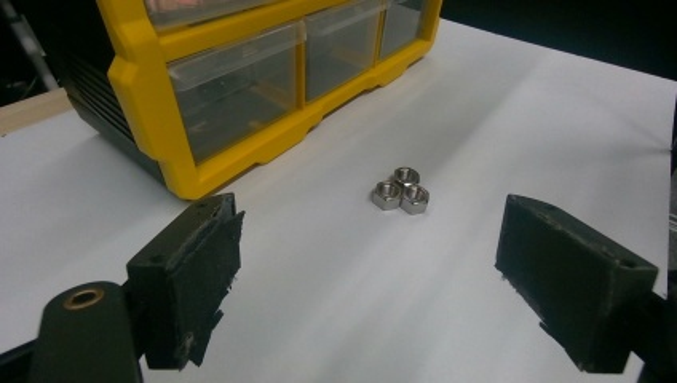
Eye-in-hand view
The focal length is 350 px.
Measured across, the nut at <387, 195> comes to 2.2 cm.
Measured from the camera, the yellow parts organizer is 24.5 cm away.
